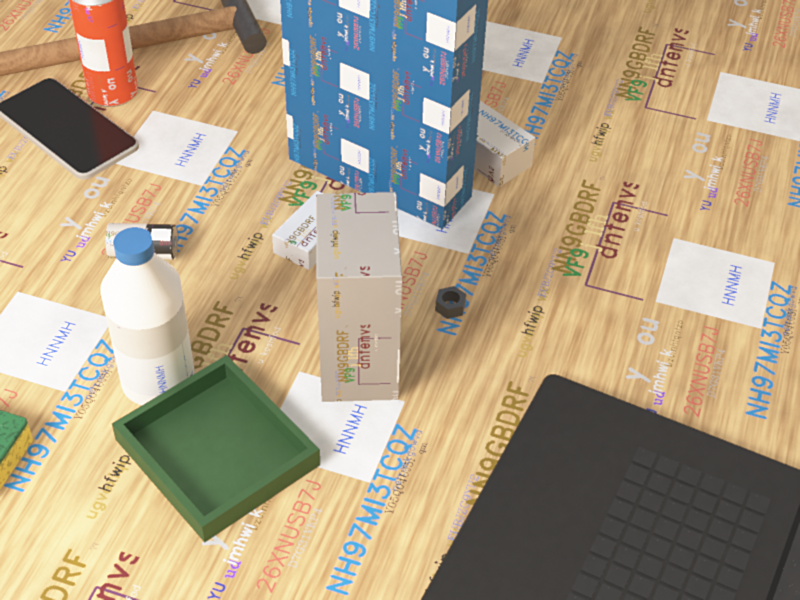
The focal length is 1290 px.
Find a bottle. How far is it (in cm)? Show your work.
Position in the image: (146, 318)
Endpoints: (108, 322), (184, 305)
Span in pixels = √((184 - 108)² + (322 - 305)²) = 78 px
True span ≈ 6.1 cm
Distance = focal length × true span / span in pixels = 1290 × 6.1 / 78 = 100.9 cm
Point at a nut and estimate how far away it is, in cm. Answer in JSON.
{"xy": [450, 308], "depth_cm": 115.8}
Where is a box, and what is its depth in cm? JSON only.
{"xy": [358, 296], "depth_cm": 100.4}
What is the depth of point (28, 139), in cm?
131.9
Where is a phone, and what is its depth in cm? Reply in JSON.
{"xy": [67, 128], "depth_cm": 132.2}
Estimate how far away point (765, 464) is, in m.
1.051
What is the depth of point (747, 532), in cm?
100.6
